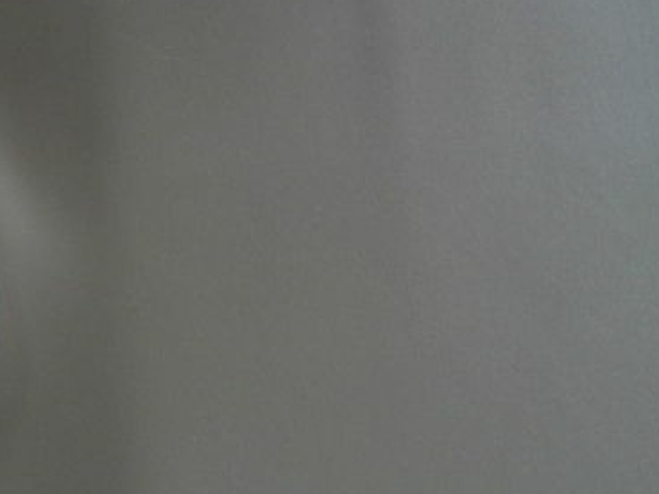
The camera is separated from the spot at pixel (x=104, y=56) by 13.2 in.
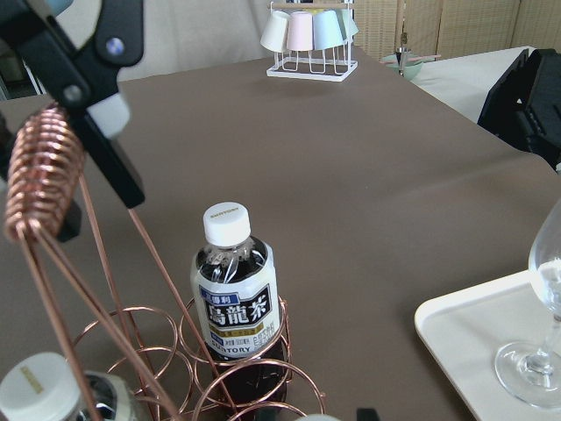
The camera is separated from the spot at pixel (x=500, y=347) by 16.1 in.
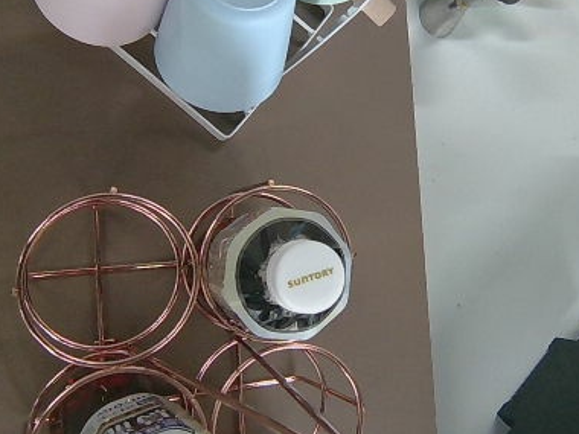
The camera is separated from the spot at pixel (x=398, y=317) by 21.2 in.
